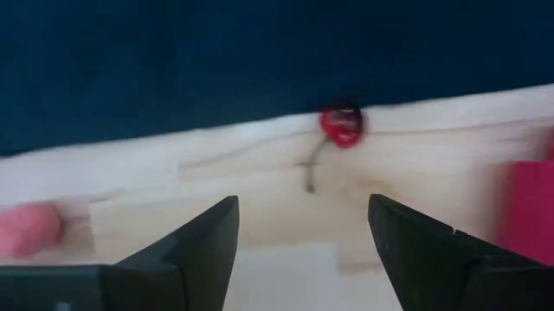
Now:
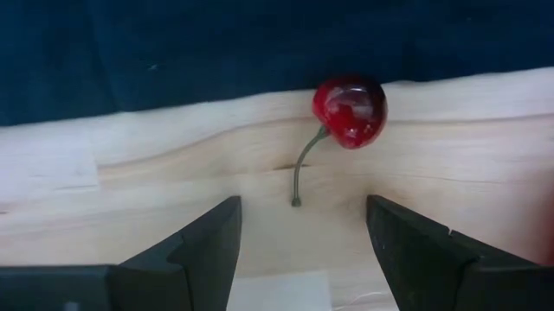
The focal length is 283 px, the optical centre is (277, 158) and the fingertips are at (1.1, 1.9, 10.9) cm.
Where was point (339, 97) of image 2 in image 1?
[335, 116]
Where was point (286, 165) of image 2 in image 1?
[302, 162]
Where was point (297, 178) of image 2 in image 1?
[310, 171]
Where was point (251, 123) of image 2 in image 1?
[278, 135]
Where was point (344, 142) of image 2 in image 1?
[339, 145]
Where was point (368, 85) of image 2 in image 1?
[354, 109]
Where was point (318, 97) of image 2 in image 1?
[321, 117]
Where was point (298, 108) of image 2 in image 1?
[307, 124]
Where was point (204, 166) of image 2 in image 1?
[248, 164]
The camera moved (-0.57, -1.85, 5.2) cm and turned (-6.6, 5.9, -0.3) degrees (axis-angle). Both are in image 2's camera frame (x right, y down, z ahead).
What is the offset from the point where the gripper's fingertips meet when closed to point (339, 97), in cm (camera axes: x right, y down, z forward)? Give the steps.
Match in image 1: (335, 116)
Lens distortion: small
With the camera's turn undone = (335, 116) rotated by (6.6, -5.9, 0.3) degrees = (306, 83)
Shift in x = 306 - 339 = -33 px
Pixels from centre = 306 - 277 = 29 px
Depth = (focal length · move right - pixels from centre · move ahead) / shift = (283 · (-0.57) - 29 · 5.2) / (-33) = (-161.31 - 150.8) / (-33) = -312.11 / (-33) = 9.5 cm
Right of the camera = (x - centre x) · depth / focal length = (339 - 277) · 9.5 / 283 = 2.1 cm
Down from the camera = (y - centre y) · depth / focal length = (97 - 158) · 9.5 / 283 = -2.0 cm
Offset = (right, down, depth) - fingertips = (2.1, -2.0, 9.5) - (1.1, 1.9, 10.9) = (1.0, -3.9, -1.4) cm
Would closing now pinch that exact spot? no
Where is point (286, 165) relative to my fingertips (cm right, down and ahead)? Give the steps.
Match in image 1: (302, 162)
Lens distortion: small
With the camera's turn undone = (302, 162) rotated by (6.6, -5.9, 0.3) degrees = (273, 129)
Shift in y = 129 - 165 = -36 px
Pixels from centre = 129 - 158 = -29 px
Depth = (focal length · move down - pixels from centre · move ahead) / shift = (283 · (-1.85) - (-29) · 5.2) / (-36) = (-523.55 - (-150.8)) / (-36) = -372.75 / (-36) = 10.4 cm
Right of the camera = (x - centre x) · depth / focal length = (286 - 277) · 10.4 / 283 = 0.3 cm
Down from the camera = (y - centre y) · depth / focal length = (165 - 158) · 10.4 / 283 = 0.3 cm
Offset = (right, down, depth) - fingertips = (0.3, 0.3, 10.4) - (1.1, 1.9, 10.9) = (-0.8, -1.6, -0.5) cm
Would closing now pinch that exact spot? maybe
